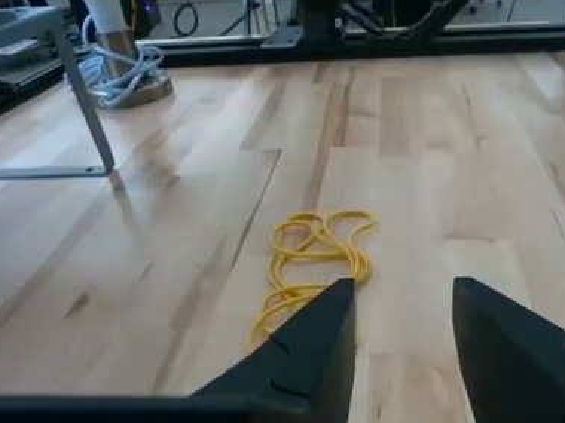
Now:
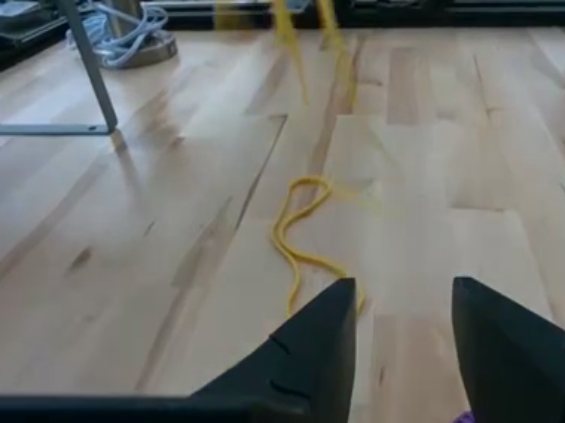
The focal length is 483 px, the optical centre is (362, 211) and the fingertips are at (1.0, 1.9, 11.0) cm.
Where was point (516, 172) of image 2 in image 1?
[507, 201]
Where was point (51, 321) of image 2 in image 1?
[50, 367]
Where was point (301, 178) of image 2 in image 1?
[295, 214]
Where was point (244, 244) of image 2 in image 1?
[240, 282]
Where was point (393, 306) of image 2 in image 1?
[389, 344]
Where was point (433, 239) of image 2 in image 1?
[427, 273]
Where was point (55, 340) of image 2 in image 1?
[55, 387]
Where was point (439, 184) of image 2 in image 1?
[431, 216]
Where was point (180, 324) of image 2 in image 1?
[178, 365]
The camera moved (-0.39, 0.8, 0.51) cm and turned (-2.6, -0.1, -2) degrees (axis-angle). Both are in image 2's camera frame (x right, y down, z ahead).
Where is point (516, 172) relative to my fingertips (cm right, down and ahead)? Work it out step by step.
Same point in image 1: (507, 201)
Lens distortion: small
With the camera's turn undone = (507, 201) rotated by (2.6, 0.1, 2) degrees = (509, 184)
Shift in y = 184 - 172 = 12 px
Pixels from centre = 184 - 211 = -27 px
Depth = (focal length * move down - pixels from centre * move ahead) / shift = (483 * 0.8 - (-27) * 0.51) / 12 = (386.4 - (-13.77)) / 12 = 400.17 / 12 = 33.3 cm
Right of the camera = (x - centre x) * depth / focal length = (516 - 362) * 33.3 / 483 = 10.6 cm
Down from the camera = (y - centre y) * depth / focal length = (172 - 211) * 33.3 / 483 = -2.7 cm
Offset = (right, down, depth) - fingertips = (10.6, -2.7, 33.3) - (1.0, 1.9, 11.0) = (9.6, -4.6, 22.3) cm
Is that point where the fingertips would close? no
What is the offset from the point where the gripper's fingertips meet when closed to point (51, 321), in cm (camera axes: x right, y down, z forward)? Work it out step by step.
Same point in image 1: (50, 367)
Lens distortion: small, but the shift is too small to rely on once the turn is undone
Estimated depth ~ 23.9 cm
Right of the camera ~ -15.6 cm
Down from the camera ~ 5.5 cm
Offset = (right, down, depth) - fingertips = (-15.6, 5.5, 23.9) - (1.0, 1.9, 11.0) = (-16.6, 3.6, 12.9) cm
Is that point where the fingertips would close? no
